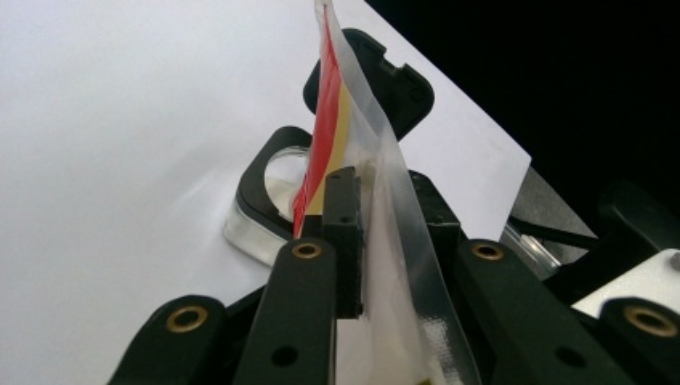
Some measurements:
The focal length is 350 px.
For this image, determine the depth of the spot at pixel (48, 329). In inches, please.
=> ~8 in.
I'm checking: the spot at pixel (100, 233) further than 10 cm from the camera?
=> Yes.
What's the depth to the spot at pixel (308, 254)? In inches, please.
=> ~3 in.
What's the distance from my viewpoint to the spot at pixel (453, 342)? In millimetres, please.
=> ~66 mm.
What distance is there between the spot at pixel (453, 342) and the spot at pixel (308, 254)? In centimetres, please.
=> ~3 cm.
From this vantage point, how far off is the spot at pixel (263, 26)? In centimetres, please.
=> ~38 cm.
